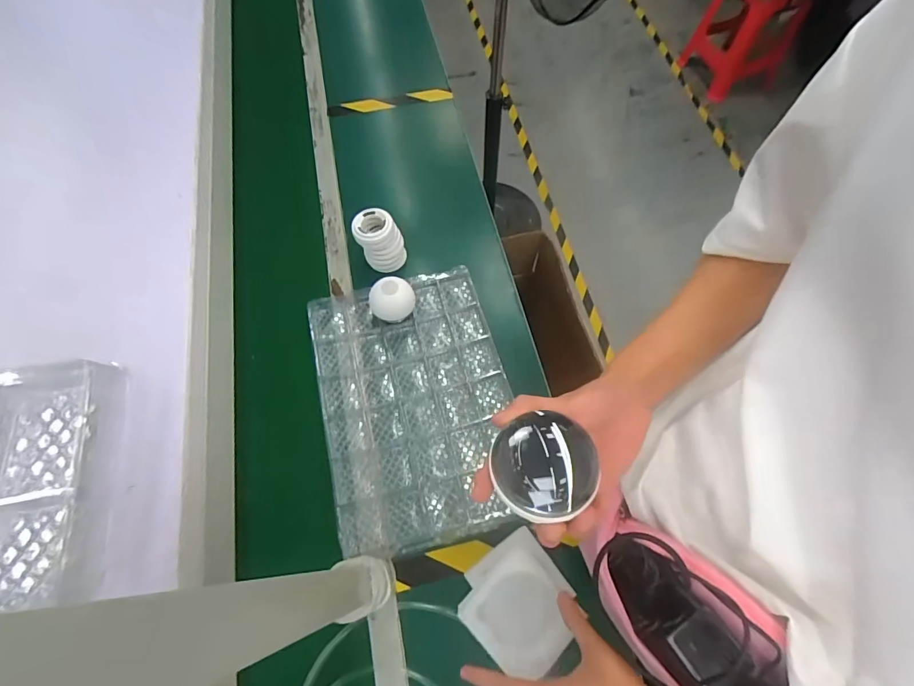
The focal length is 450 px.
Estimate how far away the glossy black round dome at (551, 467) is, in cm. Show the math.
Edges: (542, 410), (542, 524)
Physical size ≈ 8.3 cm
Size in the image = 524 − 410 = 114 px
Distance = focal length × physical size / size in the image = 450 × 8.3 / 114 = 32.8 cm
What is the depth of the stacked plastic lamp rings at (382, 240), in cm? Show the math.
Edges: (363, 210), (397, 270)
Physical size ≈ 12.9 cm
Size in the image = √((397 − 363)² + (270 − 210)²) = 69 px
Distance = focal length × physical size / size in the image = 450 × 12.9 / 69 = 84.1 cm
